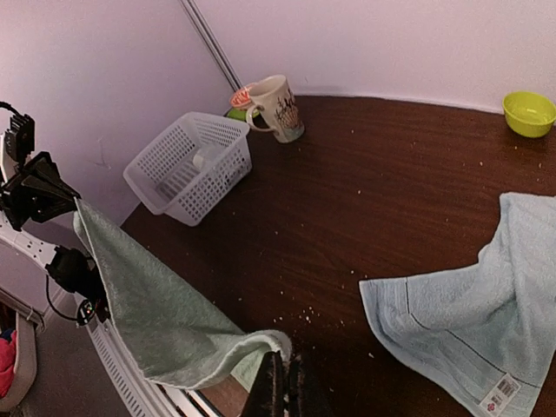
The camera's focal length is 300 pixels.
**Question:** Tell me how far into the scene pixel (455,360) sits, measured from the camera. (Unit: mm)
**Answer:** 264 mm

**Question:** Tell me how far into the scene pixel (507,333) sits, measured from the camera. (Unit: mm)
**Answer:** 236 mm

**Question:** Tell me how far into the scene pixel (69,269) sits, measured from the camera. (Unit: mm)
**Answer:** 501 mm

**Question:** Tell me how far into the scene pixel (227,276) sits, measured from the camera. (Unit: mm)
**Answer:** 491 mm

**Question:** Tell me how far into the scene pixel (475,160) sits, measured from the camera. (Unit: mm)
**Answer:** 429 mm

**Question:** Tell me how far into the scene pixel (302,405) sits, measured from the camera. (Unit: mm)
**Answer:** 61 mm

